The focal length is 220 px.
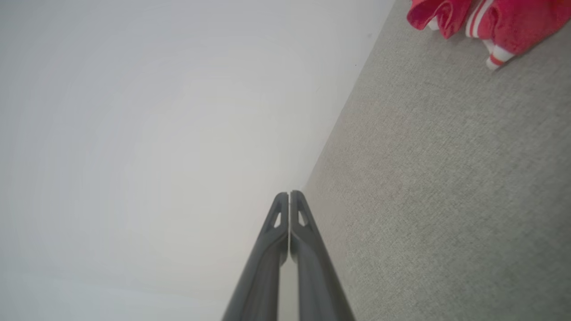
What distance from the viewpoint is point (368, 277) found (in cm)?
20.3

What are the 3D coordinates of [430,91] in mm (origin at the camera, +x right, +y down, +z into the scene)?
(127, -60, 190)

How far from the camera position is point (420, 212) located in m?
0.169

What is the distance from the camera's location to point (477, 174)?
137 millimetres

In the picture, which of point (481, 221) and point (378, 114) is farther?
point (378, 114)

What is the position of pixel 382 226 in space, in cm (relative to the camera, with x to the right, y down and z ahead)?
(9.0, 6.2, 20.2)

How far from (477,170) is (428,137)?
4.9 centimetres

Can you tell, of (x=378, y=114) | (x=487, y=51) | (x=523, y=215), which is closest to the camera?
(x=523, y=215)

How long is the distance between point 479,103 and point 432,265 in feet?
0.382

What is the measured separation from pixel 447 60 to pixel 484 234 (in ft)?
0.456

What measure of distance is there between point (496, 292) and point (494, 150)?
81 millimetres

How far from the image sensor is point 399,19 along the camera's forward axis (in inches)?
10.83

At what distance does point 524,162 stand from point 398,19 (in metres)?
0.245

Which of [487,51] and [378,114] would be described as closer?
[487,51]

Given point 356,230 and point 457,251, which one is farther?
point 356,230

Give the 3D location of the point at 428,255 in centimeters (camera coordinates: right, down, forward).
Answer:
(10.3, 6.8, 15.4)

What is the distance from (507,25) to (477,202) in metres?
0.104

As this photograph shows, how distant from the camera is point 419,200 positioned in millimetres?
172

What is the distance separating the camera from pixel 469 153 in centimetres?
14.5

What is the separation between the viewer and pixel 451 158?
0.510ft

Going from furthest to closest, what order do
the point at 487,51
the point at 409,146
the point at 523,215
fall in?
the point at 409,146, the point at 487,51, the point at 523,215

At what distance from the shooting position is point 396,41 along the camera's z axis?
0.871 feet

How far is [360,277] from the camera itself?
0.213 m
